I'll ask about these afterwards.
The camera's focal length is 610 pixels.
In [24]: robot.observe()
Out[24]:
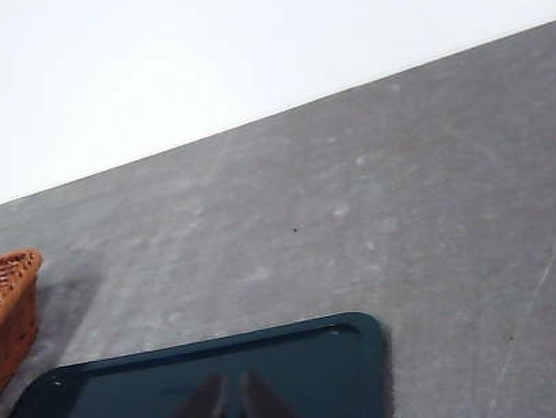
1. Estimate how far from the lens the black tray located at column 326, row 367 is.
35.3 centimetres.
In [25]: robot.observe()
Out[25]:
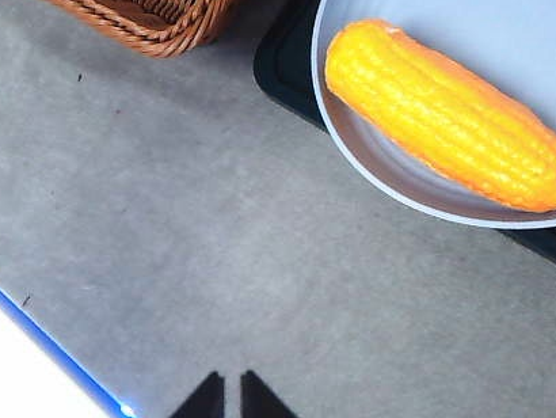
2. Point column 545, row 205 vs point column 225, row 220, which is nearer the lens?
Point column 545, row 205.
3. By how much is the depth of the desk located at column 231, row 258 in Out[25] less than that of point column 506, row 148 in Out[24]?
13.7 centimetres.
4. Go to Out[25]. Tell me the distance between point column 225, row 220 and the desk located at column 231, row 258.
2.4 centimetres.
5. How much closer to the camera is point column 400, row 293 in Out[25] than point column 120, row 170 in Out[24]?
48.7 centimetres.
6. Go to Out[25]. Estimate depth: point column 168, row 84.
40.0 centimetres.
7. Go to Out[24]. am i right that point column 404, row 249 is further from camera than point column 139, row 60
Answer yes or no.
No.
